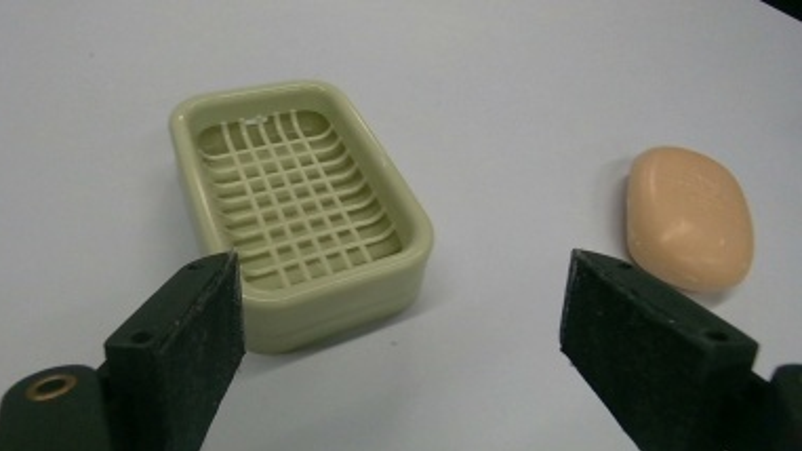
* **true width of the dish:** 3.3 inches
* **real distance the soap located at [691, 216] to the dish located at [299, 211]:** 7.1 inches
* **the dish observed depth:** 7.6 inches
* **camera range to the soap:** 8.3 inches
